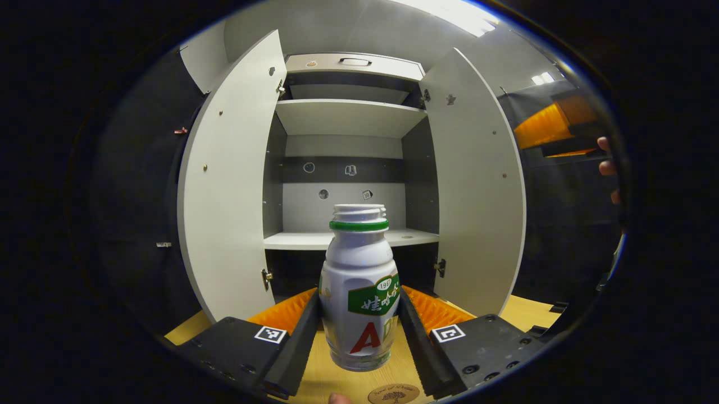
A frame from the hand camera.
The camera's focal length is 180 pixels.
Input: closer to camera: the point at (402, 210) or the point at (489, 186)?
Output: point at (489, 186)
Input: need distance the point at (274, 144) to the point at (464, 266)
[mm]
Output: 658
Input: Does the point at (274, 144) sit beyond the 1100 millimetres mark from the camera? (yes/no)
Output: No.
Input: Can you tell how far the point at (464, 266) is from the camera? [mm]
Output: 332
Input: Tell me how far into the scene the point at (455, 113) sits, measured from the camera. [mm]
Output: 351
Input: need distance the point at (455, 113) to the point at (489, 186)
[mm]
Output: 235
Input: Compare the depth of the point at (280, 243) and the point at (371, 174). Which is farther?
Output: point at (371, 174)
